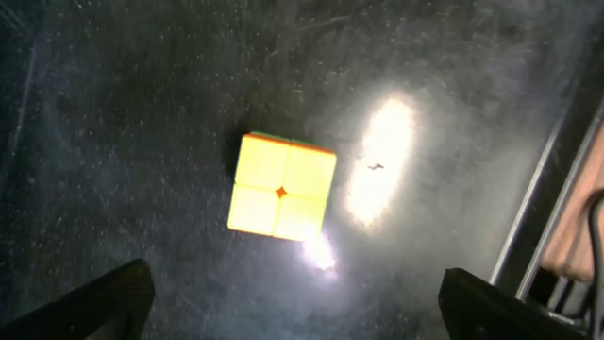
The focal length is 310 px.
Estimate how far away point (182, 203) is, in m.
0.221
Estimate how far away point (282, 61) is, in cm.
20.9
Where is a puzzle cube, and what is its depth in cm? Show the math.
Location: (284, 185)
Edges: (271, 236), (290, 141)
Size in pixels = √((290 − 271)² + (236 − 141)²) = 97 px
Physical size ≈ 5.5 cm
Distance from the camera = focal length × physical size ÷ size in pixels = 310 × 5.5 ÷ 97 = 17.6 cm
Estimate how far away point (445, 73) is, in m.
0.216
